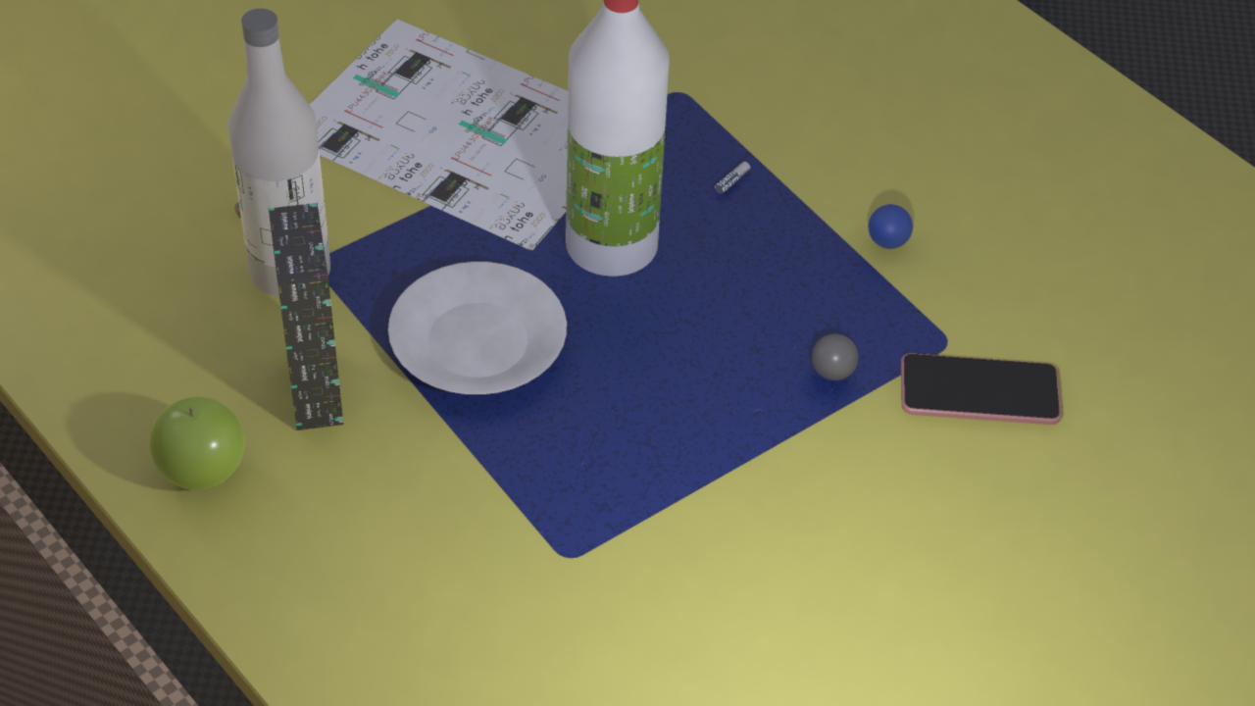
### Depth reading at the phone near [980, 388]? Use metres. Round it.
Somewhere near 2.0 m.

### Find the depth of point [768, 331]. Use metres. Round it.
Looks like 2.0 m.

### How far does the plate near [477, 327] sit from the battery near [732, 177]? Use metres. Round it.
My estimate is 0.3 m.

